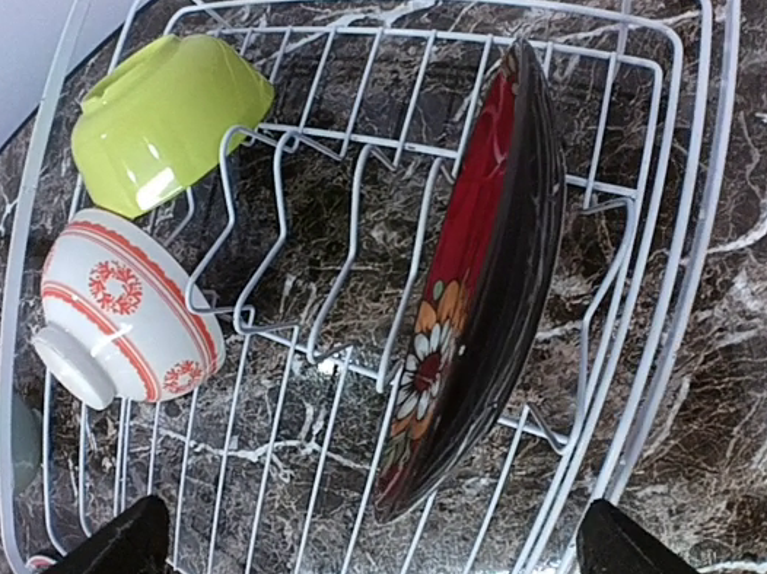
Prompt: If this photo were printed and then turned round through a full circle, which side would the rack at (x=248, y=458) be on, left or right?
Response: left

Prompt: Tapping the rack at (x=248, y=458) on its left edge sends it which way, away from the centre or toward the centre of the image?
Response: toward the centre

